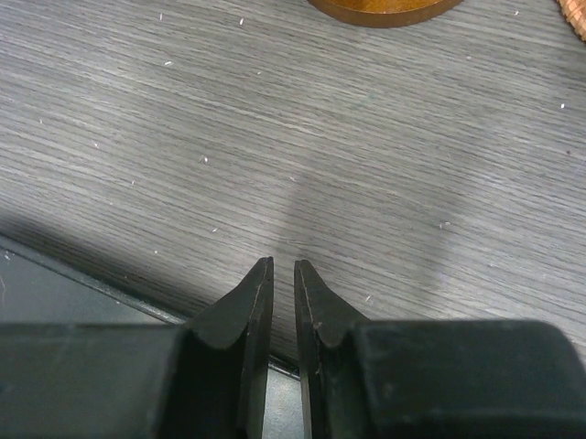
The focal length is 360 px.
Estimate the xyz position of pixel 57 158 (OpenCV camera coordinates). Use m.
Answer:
(-0.123, -0.035, 0.190)

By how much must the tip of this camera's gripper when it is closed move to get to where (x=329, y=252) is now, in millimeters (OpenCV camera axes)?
(21, -4, 19)

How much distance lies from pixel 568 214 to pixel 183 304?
0.181 meters

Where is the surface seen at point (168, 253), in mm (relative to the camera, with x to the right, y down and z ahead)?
(-60, 15, 180)

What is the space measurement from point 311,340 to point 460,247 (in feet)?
0.384

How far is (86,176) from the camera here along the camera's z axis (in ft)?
0.615

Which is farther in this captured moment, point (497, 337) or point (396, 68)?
point (396, 68)

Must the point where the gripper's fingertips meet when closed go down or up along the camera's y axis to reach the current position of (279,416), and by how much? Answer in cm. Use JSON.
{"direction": "down", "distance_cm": 7.4}

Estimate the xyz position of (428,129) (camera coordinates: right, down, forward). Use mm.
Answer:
(64, -43, 163)

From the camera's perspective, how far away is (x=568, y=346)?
3.4cm

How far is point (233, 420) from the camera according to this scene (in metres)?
0.067

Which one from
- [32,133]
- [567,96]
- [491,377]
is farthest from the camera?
[32,133]

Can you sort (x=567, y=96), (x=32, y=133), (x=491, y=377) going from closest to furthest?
1. (x=491, y=377)
2. (x=567, y=96)
3. (x=32, y=133)

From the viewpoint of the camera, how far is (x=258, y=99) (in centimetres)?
17.5

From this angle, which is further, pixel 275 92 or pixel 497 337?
pixel 275 92

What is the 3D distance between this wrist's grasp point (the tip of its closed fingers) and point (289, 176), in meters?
0.046

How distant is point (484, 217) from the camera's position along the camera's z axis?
159mm

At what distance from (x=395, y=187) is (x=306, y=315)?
9.7 centimetres

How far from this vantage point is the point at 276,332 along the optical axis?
172mm

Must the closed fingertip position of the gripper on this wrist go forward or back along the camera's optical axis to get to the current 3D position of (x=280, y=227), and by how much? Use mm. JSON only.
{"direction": "forward", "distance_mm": 23}

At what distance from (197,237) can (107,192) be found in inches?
2.14

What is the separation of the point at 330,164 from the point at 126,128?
0.350ft

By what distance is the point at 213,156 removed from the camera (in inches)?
6.99

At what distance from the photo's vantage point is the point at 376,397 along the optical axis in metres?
0.034

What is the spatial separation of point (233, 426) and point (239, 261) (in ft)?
0.358

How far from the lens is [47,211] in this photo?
190 millimetres

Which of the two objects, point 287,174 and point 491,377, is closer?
point 491,377
